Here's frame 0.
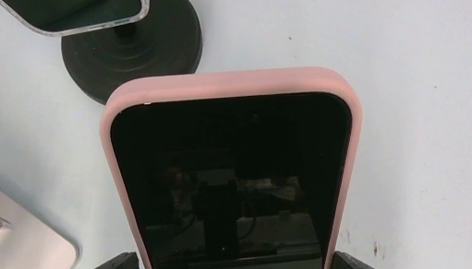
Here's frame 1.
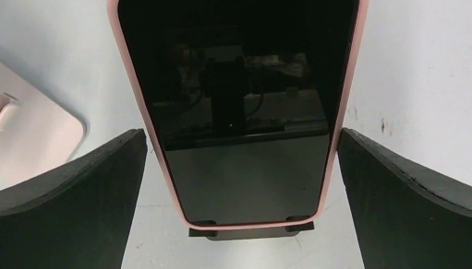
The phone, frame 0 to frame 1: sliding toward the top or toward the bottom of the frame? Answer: toward the top
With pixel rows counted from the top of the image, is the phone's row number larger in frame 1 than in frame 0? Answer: no
